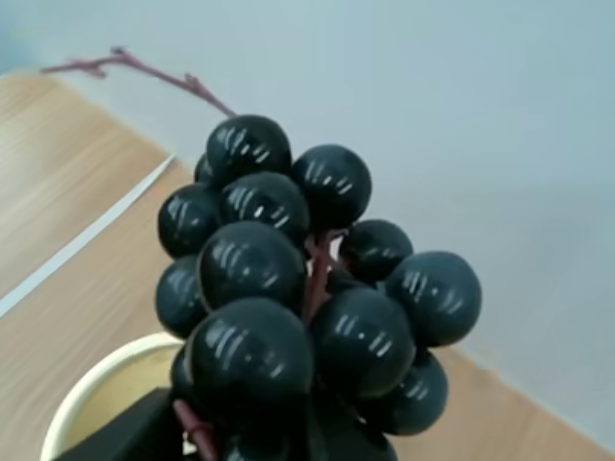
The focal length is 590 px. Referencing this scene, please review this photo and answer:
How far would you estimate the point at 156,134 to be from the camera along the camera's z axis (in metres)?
0.575

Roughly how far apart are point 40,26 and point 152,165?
17.3 centimetres

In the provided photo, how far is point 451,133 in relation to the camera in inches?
12.83

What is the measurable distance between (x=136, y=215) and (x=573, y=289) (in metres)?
0.367

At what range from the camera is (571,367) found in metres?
0.400

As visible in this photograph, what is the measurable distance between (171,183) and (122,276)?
0.345ft

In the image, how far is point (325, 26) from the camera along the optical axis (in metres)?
0.331

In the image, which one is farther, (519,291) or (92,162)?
(92,162)

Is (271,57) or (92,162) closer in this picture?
(271,57)

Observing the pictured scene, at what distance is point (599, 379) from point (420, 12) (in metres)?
0.269

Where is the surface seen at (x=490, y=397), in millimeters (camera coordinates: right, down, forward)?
(144, 132, 457)

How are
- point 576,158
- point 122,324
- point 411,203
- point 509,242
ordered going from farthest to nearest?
point 122,324 > point 411,203 > point 509,242 > point 576,158

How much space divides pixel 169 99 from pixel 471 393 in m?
0.348

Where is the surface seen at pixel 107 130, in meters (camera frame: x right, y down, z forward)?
(-0.199, -0.100, 0.591)

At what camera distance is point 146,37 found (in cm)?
46.2

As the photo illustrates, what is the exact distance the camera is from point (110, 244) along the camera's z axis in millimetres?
516

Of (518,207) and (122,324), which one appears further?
(122,324)

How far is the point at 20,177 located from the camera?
1.809ft

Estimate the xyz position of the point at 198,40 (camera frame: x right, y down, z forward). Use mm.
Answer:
(-77, -134, 421)

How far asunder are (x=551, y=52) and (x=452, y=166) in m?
0.099

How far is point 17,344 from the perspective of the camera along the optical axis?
459mm

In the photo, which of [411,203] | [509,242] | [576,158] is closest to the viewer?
[576,158]

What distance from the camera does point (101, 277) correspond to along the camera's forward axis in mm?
497
